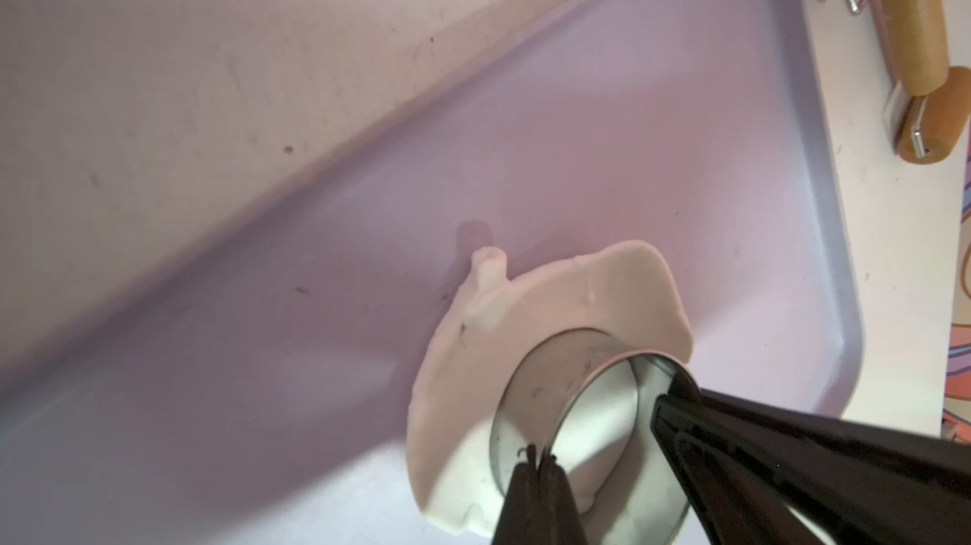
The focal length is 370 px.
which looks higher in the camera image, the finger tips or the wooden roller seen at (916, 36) the wooden roller seen at (916, 36)
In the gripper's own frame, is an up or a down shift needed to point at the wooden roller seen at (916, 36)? up
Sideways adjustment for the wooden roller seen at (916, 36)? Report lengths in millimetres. right by 215 millimetres
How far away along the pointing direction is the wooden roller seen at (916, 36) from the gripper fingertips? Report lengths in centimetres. ~18.0 centimetres
